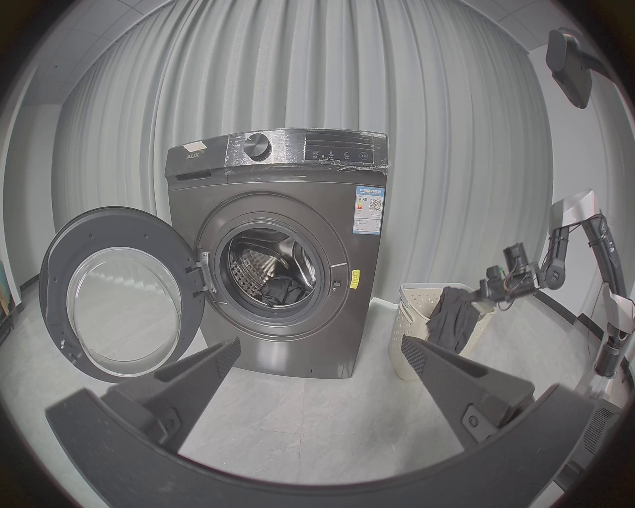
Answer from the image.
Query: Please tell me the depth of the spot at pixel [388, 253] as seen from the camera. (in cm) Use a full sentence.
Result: The scene depth at the spot at pixel [388, 253] is 107.3 centimeters.
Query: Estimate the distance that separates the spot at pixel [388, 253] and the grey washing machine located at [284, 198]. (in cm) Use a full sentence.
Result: The Euclidean distance from the spot at pixel [388, 253] to the grey washing machine located at [284, 198] measures 87.7 centimeters.
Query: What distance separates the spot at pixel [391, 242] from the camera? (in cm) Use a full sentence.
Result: The spot at pixel [391, 242] appears at a camera distance of 104.2 centimeters.
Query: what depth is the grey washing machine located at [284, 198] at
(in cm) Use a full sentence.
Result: In this image, the depth of the grey washing machine located at [284, 198] is roughly 39.3 centimeters.
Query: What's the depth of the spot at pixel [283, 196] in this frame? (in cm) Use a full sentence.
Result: The z-distance from the camera to the spot at pixel [283, 196] is 39.2 centimeters.
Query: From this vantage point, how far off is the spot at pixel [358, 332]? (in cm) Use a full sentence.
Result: The spot at pixel [358, 332] is at a depth of 51.5 centimeters.
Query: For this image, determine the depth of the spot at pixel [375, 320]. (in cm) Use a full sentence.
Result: Relative to the camera, the spot at pixel [375, 320] sits at a depth of 99.7 centimeters.
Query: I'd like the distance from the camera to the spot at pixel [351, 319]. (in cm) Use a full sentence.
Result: From where the picture was taken, the spot at pixel [351, 319] is about 49.7 centimeters away.
